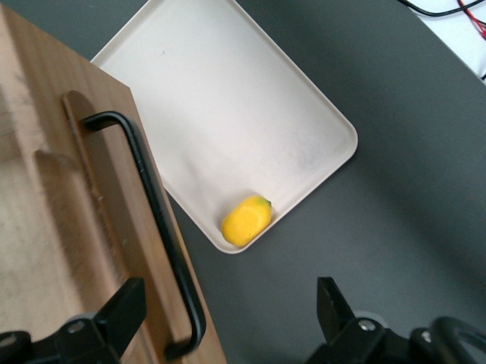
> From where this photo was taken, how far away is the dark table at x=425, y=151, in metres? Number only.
0.411
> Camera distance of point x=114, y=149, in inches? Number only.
8.1
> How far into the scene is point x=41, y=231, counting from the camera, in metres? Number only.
0.243
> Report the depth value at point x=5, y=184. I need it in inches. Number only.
9.8
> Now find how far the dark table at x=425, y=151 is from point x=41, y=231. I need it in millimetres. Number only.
465
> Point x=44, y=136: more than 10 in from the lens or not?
no
